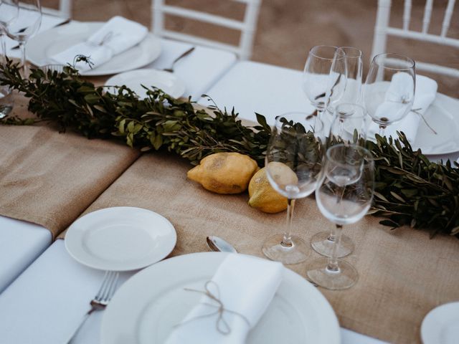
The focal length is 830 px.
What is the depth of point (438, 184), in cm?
119.4
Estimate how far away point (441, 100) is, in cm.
147.9
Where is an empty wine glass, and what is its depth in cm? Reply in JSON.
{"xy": [293, 175], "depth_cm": 109.0}
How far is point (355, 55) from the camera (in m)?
1.274
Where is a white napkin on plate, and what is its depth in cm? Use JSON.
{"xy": [105, 43], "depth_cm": 167.5}
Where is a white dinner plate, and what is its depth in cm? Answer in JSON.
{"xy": [80, 34], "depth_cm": 173.7}
